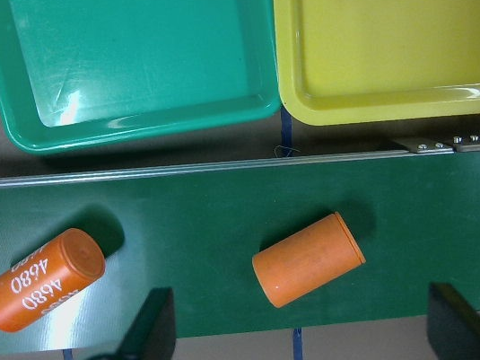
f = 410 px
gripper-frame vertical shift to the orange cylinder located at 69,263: Down: 4.5 cm
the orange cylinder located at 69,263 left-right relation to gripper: Left
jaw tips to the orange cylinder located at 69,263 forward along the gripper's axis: 14.9 cm
